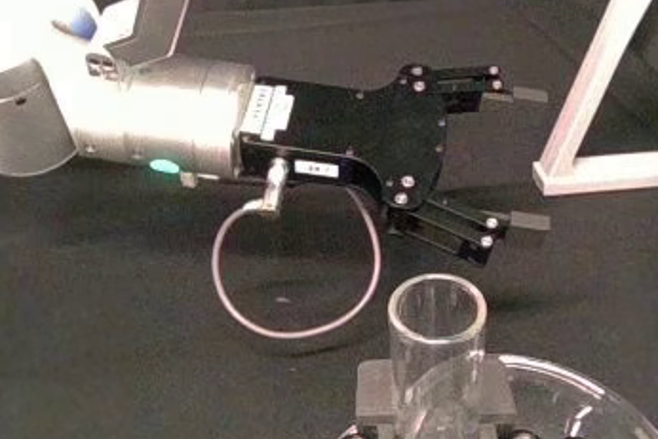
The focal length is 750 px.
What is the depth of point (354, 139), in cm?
35.4
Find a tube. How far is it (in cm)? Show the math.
Position in the image: (438, 312)
Endpoints: (397, 405), (479, 404)
Span in pixels = √((479 - 397)² + (405 - 404)²) = 82 px
Actual span ≈ 1.6 cm
Depth = focal length · actual span / span in pixels = 750 · 1.6 / 82 = 14.6 cm
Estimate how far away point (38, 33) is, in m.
0.342
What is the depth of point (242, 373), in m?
0.378
